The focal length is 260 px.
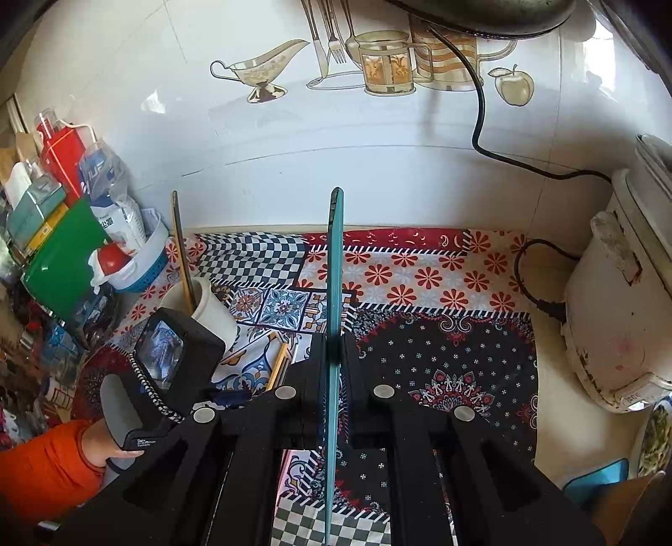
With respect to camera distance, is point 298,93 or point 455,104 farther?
point 298,93

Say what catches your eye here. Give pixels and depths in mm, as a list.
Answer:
- glossy white tiled wall (294, 168): 333 mm
- patchwork-patterned oilcloth (441, 277): 345 mm

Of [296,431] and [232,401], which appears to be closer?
[296,431]

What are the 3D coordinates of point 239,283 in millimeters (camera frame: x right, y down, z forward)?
(-152, 10, 426)

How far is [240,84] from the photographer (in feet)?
0.790

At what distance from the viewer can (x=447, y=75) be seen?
18.1 centimetres

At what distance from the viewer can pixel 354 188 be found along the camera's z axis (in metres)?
0.334

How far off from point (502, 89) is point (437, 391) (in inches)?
13.32

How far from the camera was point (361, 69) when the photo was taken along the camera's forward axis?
20.4 centimetres

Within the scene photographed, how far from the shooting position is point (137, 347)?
0.605 ft

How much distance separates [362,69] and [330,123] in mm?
79

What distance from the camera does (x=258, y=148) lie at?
0.317 meters

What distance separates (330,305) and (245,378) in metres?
0.250

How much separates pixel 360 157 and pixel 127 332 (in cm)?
54.1

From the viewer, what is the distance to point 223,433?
0.063 metres

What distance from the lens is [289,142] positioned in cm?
30.1

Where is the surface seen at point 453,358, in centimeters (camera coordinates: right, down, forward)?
(14.9, 9.6, 27.1)
